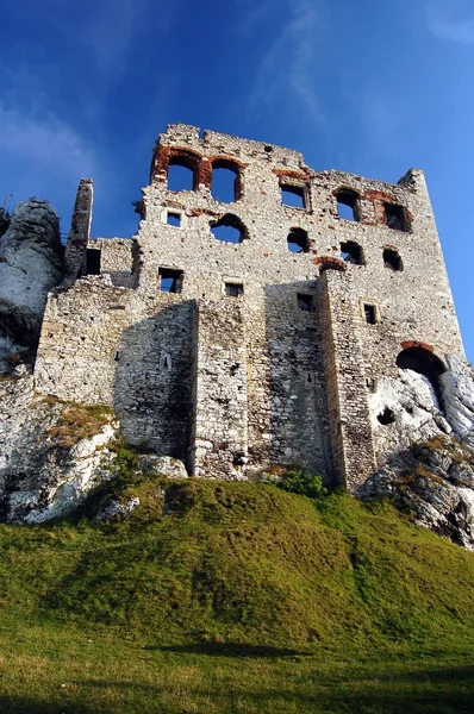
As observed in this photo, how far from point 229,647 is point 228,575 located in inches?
100

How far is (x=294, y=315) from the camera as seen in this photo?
28438 millimetres

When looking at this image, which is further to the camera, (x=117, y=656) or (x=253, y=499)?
(x=253, y=499)

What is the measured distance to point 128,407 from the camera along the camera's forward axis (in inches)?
943

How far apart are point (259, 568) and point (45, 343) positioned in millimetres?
11938

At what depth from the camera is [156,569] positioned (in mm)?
16578

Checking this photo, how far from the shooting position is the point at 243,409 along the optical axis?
2361 cm

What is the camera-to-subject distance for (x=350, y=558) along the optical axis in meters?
18.9

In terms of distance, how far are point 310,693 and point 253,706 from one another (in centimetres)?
125

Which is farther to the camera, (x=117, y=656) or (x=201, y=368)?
(x=201, y=368)

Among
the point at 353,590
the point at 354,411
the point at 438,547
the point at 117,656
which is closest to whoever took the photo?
the point at 117,656

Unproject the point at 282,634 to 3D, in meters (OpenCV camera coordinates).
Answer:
(1.02, 6.17, 14.80)

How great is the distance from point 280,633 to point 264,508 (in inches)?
229

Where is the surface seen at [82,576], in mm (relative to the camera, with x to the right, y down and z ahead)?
(-3813, 5432, 16484)

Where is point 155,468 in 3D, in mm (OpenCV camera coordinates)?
(-2621, 3577, 21422)

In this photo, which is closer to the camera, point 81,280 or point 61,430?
point 61,430

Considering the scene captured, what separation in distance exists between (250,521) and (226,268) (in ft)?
41.8

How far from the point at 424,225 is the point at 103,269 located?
16.6 m

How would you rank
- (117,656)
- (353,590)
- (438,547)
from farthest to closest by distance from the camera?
1. (438,547)
2. (353,590)
3. (117,656)

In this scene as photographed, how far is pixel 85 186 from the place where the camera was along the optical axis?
1342 inches

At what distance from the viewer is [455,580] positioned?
18875 millimetres

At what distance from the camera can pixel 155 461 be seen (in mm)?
21688

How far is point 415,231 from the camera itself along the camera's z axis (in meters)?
34.0
